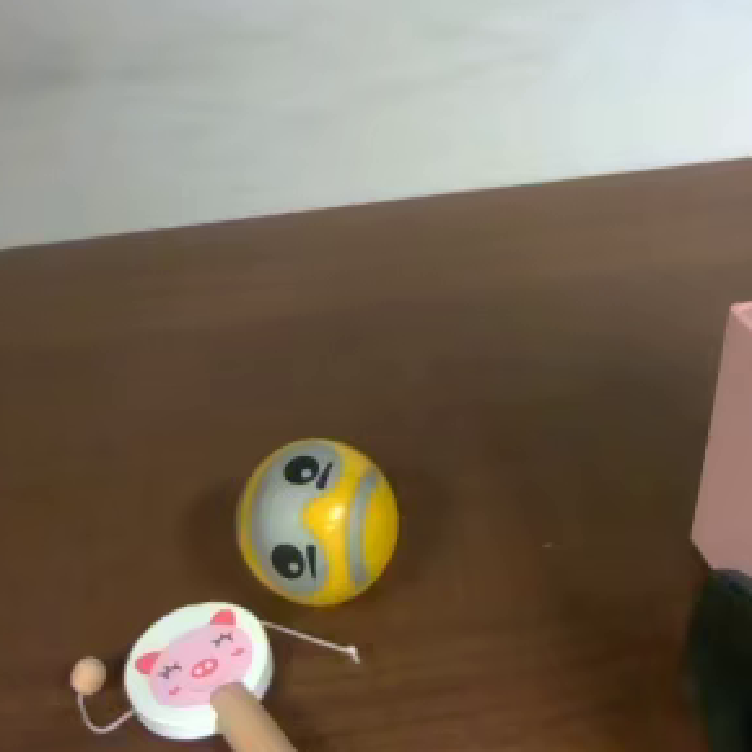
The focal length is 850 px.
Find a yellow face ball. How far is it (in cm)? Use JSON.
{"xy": [320, 501], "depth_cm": 28.2}
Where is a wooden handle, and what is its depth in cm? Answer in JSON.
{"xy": [255, 737], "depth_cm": 25.5}
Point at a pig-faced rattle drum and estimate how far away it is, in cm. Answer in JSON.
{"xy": [198, 662], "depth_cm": 28.3}
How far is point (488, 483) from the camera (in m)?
0.357
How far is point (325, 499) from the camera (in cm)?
28.2
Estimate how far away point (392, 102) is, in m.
0.601
